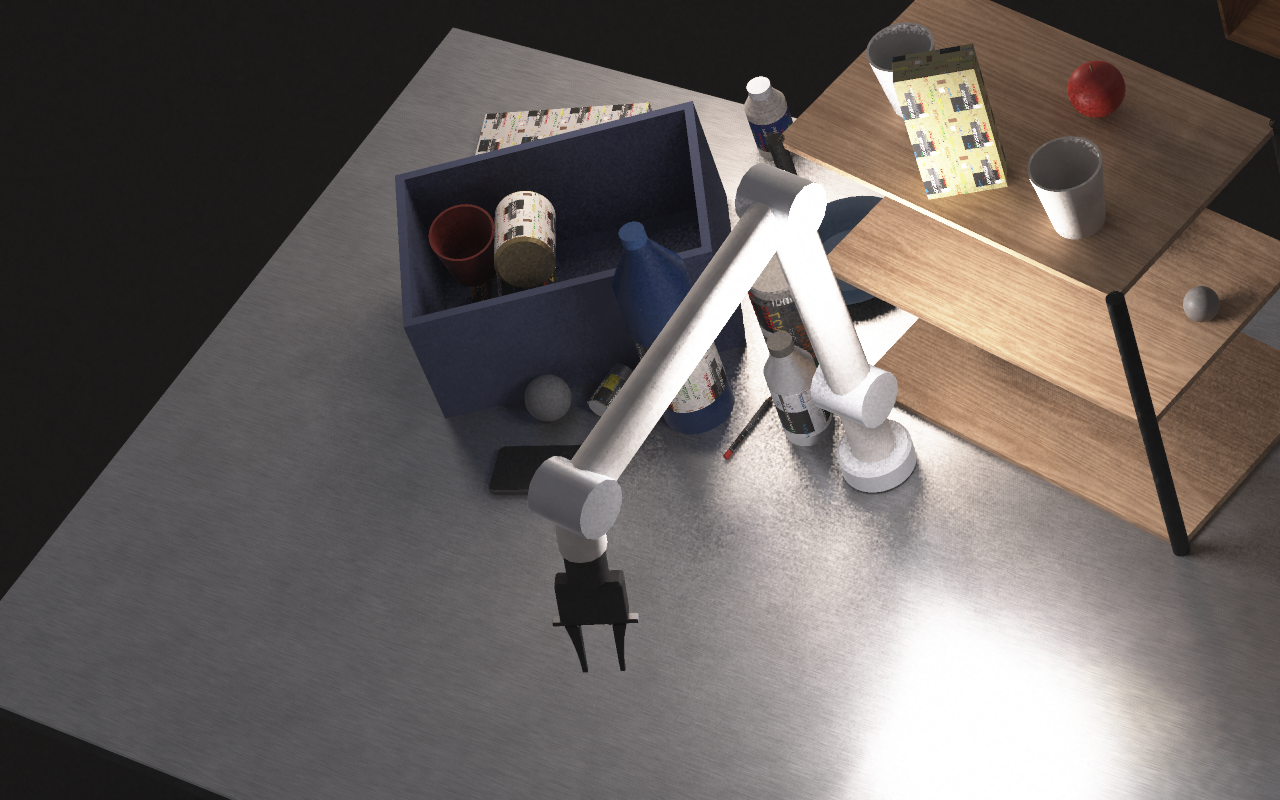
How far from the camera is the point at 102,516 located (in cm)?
511.2

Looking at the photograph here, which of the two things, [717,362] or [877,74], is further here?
[717,362]

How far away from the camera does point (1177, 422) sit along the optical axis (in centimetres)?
474.8

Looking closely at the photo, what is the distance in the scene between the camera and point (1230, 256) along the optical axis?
15.124ft

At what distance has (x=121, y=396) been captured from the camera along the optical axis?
6469 mm

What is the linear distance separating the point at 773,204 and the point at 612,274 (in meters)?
0.49

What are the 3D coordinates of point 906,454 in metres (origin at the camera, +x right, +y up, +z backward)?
(0.307, -0.063, -4.792)

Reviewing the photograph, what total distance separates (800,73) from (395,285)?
1.46 m

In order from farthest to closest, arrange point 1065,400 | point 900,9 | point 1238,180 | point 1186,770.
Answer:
1. point 900,9
2. point 1238,180
3. point 1065,400
4. point 1186,770

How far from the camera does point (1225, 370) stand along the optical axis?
4780 mm

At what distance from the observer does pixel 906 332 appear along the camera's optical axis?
4.95m

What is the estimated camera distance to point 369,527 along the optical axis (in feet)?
16.35

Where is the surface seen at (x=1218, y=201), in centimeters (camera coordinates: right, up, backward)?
(85.3, 29.3, -613.2)

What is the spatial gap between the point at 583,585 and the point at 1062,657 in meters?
0.56

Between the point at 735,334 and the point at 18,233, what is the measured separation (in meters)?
2.12

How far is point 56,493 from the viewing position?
6368 millimetres

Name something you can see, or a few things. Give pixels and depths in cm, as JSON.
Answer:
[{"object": "bottle", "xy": [795, 391], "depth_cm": 481.3}, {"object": "ball", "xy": [548, 397], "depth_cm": 497.7}]

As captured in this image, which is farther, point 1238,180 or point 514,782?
point 1238,180
